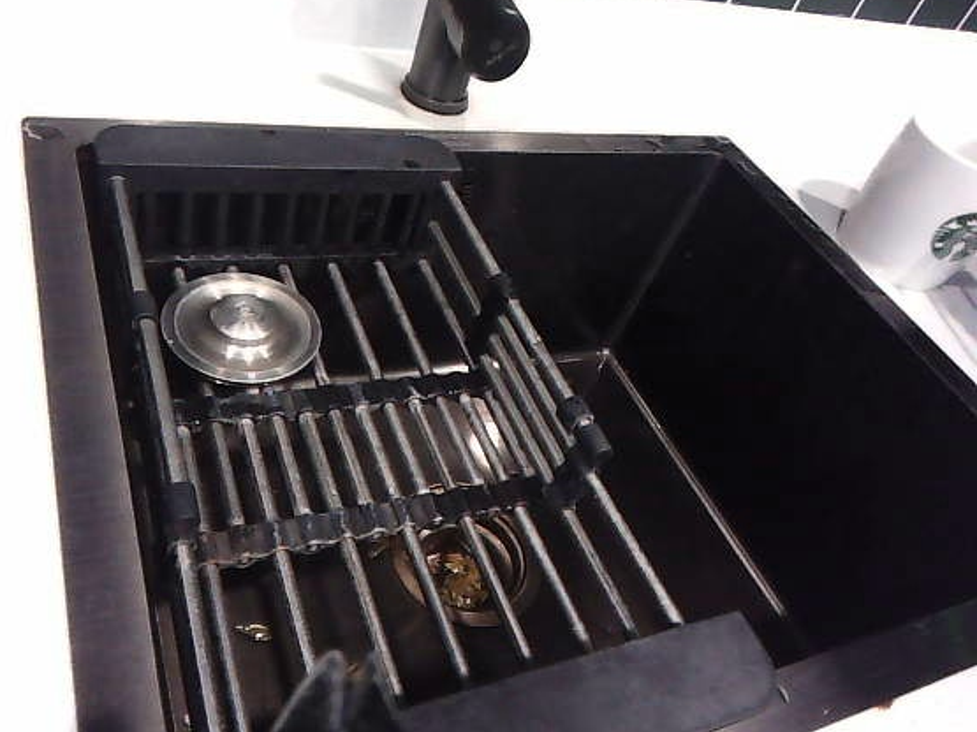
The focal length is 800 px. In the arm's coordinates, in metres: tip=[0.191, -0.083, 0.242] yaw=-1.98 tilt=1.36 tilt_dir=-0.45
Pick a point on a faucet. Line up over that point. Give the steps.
Faucet: at (474, 34)
Where the gripper would land: below the picture
Offset right in the picture: about 0.042 m
Offset up in the picture: about 0.425 m
Picture right, in the arm's axes = (cos(yaw), sin(yaw)) = (cos(-1.98), sin(-1.98)) = (-0.398, -0.917)
Picture up, in the arm's axes = (-sin(yaw), cos(yaw)) = (0.917, -0.398)
Move = offset right * picture right + offset up * picture up = 0.042 * (-0.398, -0.917) + 0.425 * (0.917, -0.398) = (0.373, -0.208) m
Target = tip + move = (0.191, -0.083) + (0.373, -0.208) = (0.564, -0.291) m
Length of the move = sqrt(0.373^2 + (-0.208)^2) = 0.427 m
Lined up already (within 0.02 m)? 0.427 >= 0.02, so no
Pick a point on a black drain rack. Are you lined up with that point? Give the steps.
Black drain rack: at (467, 430)
Where the gripper would land: below the picture
Offset right in the picture: about 0.075 m
Offset up in the picture: about 0.278 m
Picture right, in the arm's axes = (cos(yaw), sin(yaw)) = (cos(-1.98), sin(-1.98)) = (-0.398, -0.917)
Picture up, in the arm's axes = (-sin(yaw), cos(yaw)) = (0.917, -0.398)
Move = offset right * picture right + offset up * picture up = 0.075 * (-0.398, -0.917) + 0.278 * (0.917, -0.398) = (0.225, -0.179) m
Target = tip + move = (0.191, -0.083) + (0.225, -0.179) = (0.416, -0.262) m
Length of the move = sqrt(0.225^2 + (-0.179)^2) = 0.288 m
Lined up (within 0.02 m)? 0.288 >= 0.02, so no
